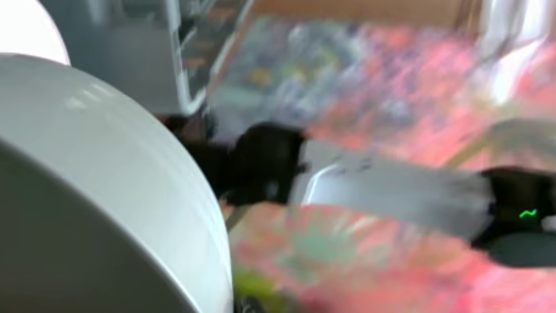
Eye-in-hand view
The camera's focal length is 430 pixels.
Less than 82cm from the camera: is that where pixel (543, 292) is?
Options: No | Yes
No
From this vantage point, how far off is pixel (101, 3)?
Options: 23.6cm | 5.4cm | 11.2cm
23.6cm
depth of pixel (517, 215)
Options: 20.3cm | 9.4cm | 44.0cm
44.0cm
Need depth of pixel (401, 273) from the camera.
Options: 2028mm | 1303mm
1303mm
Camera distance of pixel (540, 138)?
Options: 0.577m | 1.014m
1.014m
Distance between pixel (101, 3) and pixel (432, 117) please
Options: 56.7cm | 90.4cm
90.4cm
